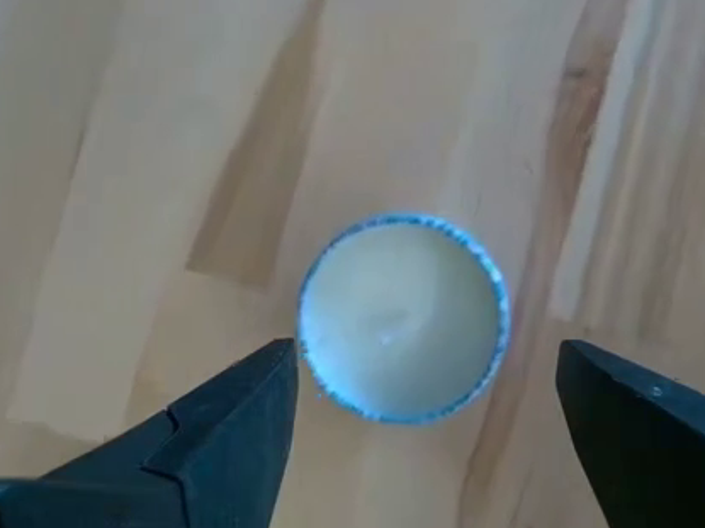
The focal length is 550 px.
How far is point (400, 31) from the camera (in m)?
0.190
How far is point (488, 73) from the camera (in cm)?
18.7
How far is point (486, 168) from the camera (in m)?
0.187
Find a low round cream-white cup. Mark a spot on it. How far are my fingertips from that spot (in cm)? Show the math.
Where the fingertips would meet: at (440, 360), depth ≈ 10.9 cm
Low round cream-white cup: at (403, 320), depth ≈ 16.0 cm
Forward = object depth - fingertip depth = 16.0 - 10.9 = 5.1 cm
Right of the fingertips ≈ -0.6 cm
Down from the fingertips ≈ -0.3 cm
Total distance = √(forward² + right² + down²) = √(5.1² + (-0.6)² + (-0.3)²) = 5.1 cm
